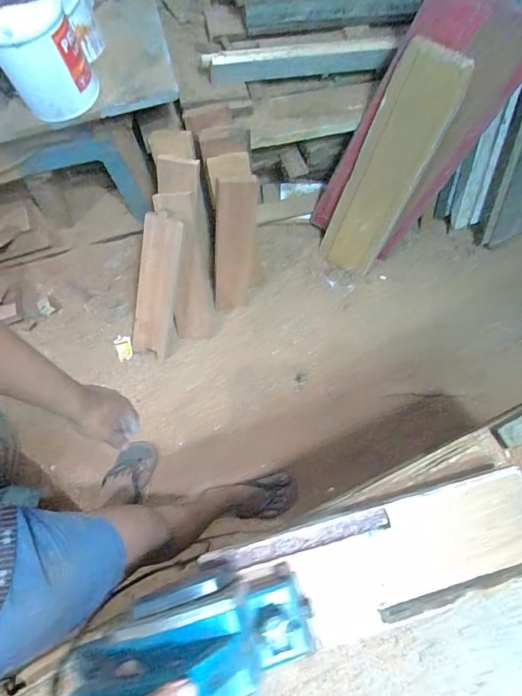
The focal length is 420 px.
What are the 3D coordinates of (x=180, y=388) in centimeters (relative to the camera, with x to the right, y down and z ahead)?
(-25.6, 12.7, 131.5)

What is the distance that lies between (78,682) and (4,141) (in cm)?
111.6

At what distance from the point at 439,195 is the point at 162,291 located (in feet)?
2.98

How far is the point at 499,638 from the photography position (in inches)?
22.27

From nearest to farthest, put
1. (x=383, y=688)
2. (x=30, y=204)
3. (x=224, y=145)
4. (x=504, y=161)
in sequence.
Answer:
(x=383, y=688), (x=224, y=145), (x=504, y=161), (x=30, y=204)

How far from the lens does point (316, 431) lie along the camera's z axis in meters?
1.24

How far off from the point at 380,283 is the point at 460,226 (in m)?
0.33

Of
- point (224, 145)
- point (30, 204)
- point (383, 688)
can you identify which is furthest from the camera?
point (30, 204)

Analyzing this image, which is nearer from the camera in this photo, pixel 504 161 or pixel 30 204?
pixel 504 161

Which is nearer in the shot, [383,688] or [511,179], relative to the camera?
[383,688]

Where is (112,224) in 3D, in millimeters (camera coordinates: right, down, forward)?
(-504, -419, 1411)

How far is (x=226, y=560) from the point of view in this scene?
1.760 feet

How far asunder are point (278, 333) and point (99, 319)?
59.7 cm

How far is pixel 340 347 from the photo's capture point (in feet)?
4.39

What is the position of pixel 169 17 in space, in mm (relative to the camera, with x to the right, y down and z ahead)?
(-270, -975, 1227)

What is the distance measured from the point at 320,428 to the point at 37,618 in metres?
0.88

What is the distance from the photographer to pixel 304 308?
139.5cm

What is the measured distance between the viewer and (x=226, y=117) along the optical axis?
108.2 centimetres

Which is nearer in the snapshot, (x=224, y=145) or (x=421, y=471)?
(x=421, y=471)

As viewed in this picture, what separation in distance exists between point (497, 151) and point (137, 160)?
1.00m

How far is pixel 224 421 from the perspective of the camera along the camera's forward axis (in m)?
1.27

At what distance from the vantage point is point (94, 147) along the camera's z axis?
1102mm

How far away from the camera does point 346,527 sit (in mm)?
557
